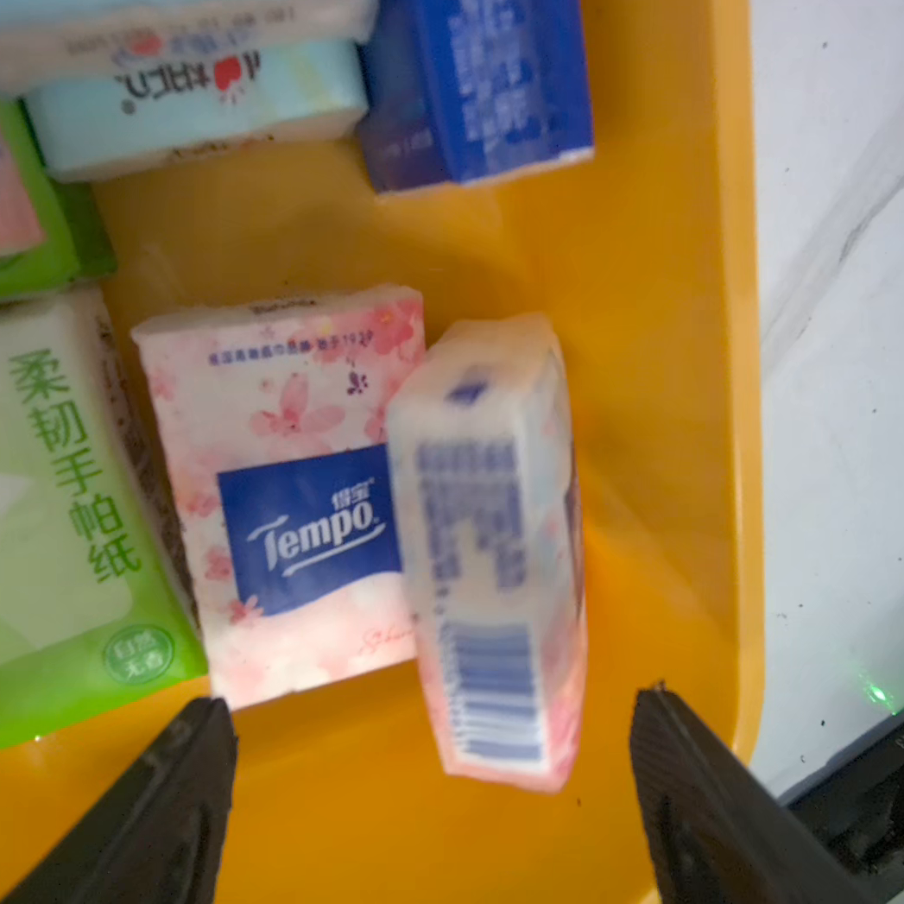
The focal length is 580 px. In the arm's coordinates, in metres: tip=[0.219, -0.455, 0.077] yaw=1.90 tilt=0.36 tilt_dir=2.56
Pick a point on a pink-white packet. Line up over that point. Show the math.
Pink-white packet: pixel (493, 549)
Where the gripper would land: (382, 644)
Error right in the picture ~ 0.014 m
Error up in the picture ~ 0.026 m
Picture right, in the arm's axes = (cos(yaw), sin(yaw)) = (cos(1.90), sin(1.90)) = (-0.323, 0.946)
Picture up, in the arm's axes = (-sin(yaw), cos(yaw)) = (-0.946, -0.323)
Move = error right * picture right + error up * picture up = 0.014 * (-0.323, 0.946) + 0.026 * (-0.946, -0.323) = (-0.029, 0.005) m
New position = tip + move = (0.219, -0.455) + (-0.029, 0.005) = (0.190, -0.450) m
Length of the move = sqrt((-0.029)**2 + 0.005**2) = 0.029 m
Lined up before moving (within 0.02 m)? 0.029 >= 0.02, so no
